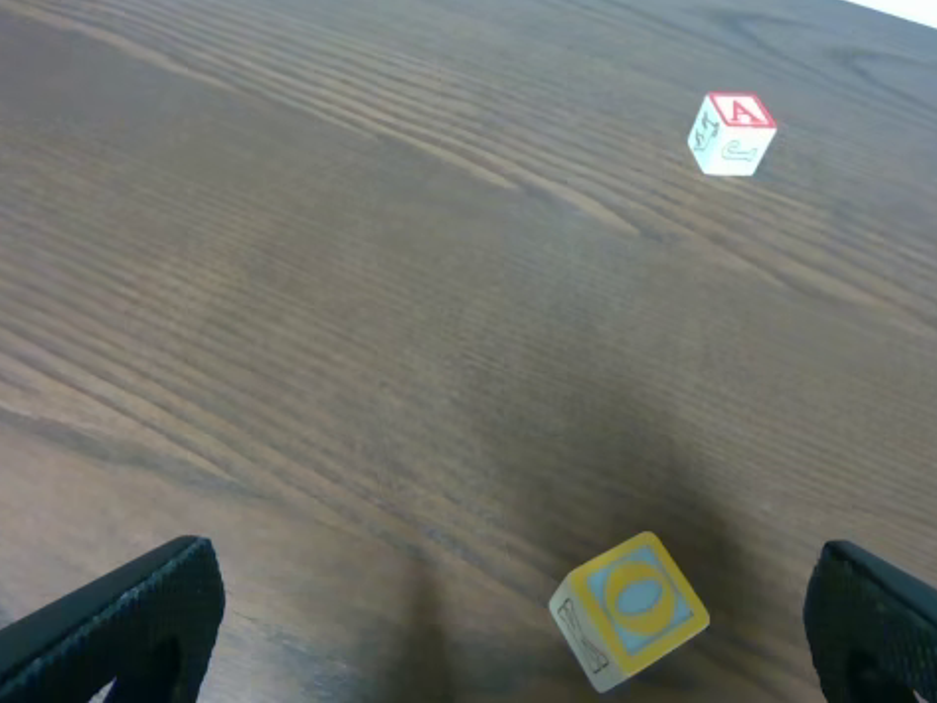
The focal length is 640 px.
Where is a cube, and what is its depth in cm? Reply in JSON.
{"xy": [625, 605], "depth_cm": 17.0}
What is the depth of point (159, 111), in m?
0.309
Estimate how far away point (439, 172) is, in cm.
31.0
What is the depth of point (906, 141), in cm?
38.9
